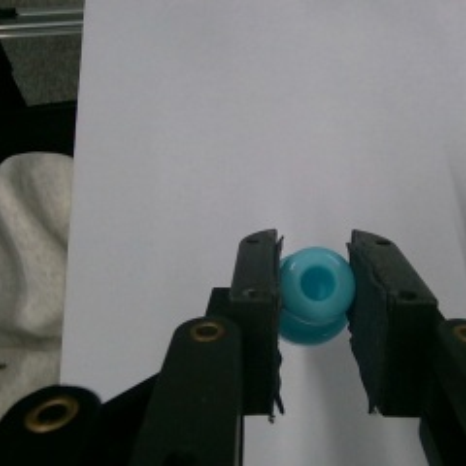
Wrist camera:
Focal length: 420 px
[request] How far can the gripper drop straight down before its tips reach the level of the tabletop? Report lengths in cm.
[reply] 6.0 cm.
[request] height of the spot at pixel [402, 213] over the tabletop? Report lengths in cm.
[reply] 0.0 cm.
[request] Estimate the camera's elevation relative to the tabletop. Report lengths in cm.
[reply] 16.8 cm.
